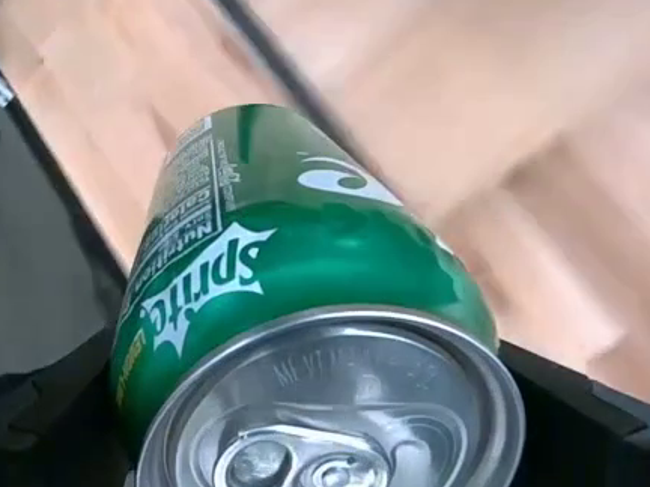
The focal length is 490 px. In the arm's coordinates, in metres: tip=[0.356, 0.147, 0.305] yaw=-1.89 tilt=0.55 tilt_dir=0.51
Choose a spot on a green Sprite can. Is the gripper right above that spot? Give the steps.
Green Sprite can: pixel (292, 269)
Going straight down, the gripper lands at: (304, 336)
Gap right in the image: about 0.013 m (measured parallel to the ground, though from here the point appears left of the landing spot)
Gap up in the image: about 0.016 m
Image right, in the arm's axes = (cos(yaw), sin(yaw)) = (cos(-1.89), sin(-1.89)) = (-0.314, -0.949)
Image up, in the arm's axes = (-sin(yaw), cos(yaw)) = (0.949, -0.314)
Move = gap right * image right + gap up * image up = 0.013 * (-0.314, -0.949) + 0.016 * (0.949, -0.314) = (0.011, -0.017) m
New position = tip + move = (0.356, 0.147) + (0.011, -0.017) = (0.367, 0.130) m
Distance to move = sqrt(0.011^2 + (-0.017)^2) = 0.02025 m
Lined up (within 0.02 m)? 0.02025 >= 0.02, so no
